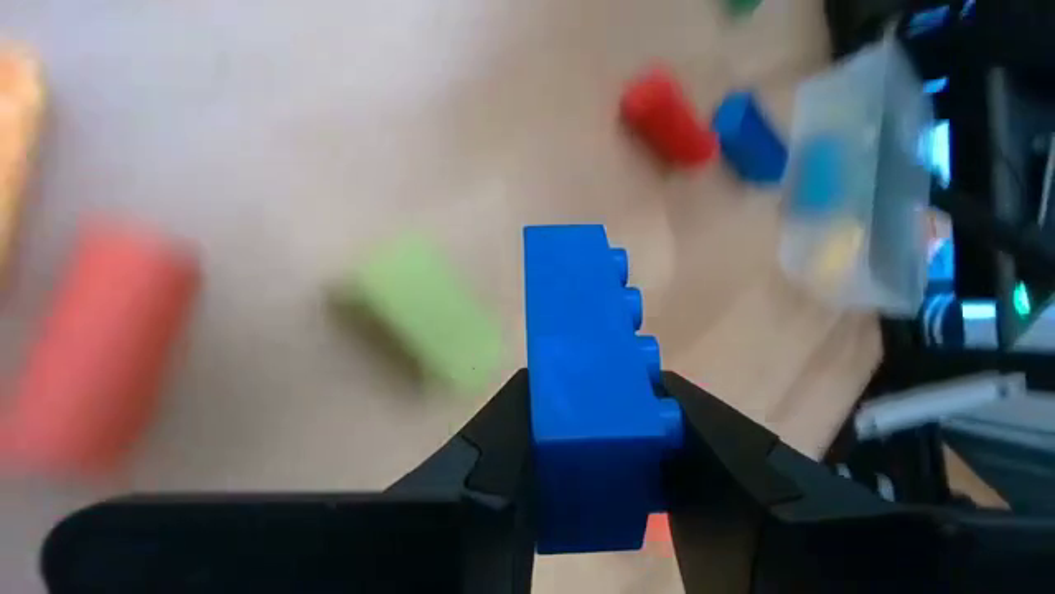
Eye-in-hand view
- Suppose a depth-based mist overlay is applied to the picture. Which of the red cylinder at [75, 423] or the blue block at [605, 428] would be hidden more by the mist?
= the red cylinder
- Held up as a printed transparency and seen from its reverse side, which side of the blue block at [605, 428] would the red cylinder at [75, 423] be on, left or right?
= right
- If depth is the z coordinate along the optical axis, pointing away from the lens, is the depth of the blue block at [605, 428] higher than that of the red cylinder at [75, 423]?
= no
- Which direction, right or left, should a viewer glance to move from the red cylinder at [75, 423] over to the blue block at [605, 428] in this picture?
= right
